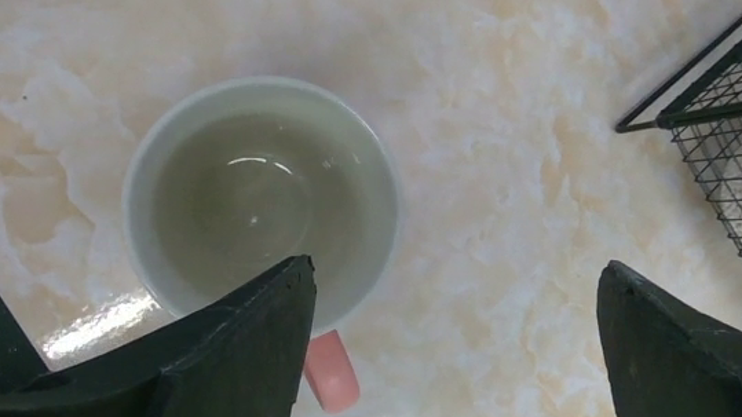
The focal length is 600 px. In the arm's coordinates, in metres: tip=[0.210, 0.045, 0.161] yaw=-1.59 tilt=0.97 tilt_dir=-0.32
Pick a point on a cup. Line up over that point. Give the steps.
Cup: pixel (259, 180)
Spot straight below the gripper: (386, 262)
Offset right in the picture ≈ -0.033 m
Offset up in the picture ≈ 0.031 m
Picture right, in the arm's axes = (cos(yaw), sin(yaw)) = (cos(-1.59), sin(-1.59)) = (-0.019, -1.000)
Picture up, in the arm's axes = (-sin(yaw), cos(yaw)) = (1.000, -0.019)
Move = offset right × picture right + offset up × picture up = -0.033 × (-0.019, -1.000) + 0.031 × (1.000, -0.019) = (0.032, 0.032) m
New position = tip + move = (0.210, 0.045) + (0.032, 0.032) = (0.242, 0.077) m
Length of the move = √(0.032² + 0.032²) = 0.045 m
Lined up to begin with (within 0.02 m)? 0.045 ≥ 0.02, so no
